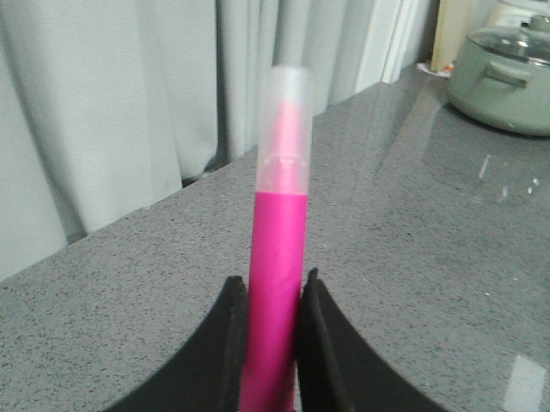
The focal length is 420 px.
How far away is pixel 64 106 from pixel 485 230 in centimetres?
49.3

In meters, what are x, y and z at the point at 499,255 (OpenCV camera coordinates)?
(0.262, 0.078, 0.499)

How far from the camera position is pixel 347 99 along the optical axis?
0.853 metres

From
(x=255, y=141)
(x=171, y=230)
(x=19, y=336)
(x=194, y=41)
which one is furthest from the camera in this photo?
(x=255, y=141)

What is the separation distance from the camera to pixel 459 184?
2.050 feet

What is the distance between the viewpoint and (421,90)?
94.6 cm

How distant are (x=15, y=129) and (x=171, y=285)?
184 millimetres

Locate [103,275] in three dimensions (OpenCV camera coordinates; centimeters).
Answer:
(-15.9, 8.1, 39.5)

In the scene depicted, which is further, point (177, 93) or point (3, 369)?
point (177, 93)

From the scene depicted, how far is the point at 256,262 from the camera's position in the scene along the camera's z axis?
0.107m

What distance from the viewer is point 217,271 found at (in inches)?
16.46

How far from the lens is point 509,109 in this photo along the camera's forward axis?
2.480 feet

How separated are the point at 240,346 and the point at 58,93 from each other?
34.9 cm

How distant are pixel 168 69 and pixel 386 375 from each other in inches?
18.34

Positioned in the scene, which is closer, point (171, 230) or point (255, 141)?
point (171, 230)

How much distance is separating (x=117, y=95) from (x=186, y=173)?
20.7 cm

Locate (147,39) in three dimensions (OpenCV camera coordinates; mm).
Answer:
(-114, -133, 380)

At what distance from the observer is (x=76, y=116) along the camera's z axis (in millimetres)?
379

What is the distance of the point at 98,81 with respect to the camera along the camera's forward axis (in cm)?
37.3

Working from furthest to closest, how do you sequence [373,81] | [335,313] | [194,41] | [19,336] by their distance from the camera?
[373,81]
[194,41]
[19,336]
[335,313]

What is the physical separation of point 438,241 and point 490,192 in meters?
0.173

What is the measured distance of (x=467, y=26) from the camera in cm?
104.8
